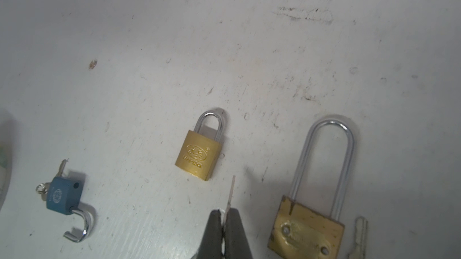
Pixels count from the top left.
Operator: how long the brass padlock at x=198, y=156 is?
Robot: Around 44 mm long.
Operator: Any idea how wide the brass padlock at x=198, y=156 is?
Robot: My estimate is 26 mm.
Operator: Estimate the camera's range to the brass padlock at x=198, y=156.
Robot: I'd estimate 126 mm.
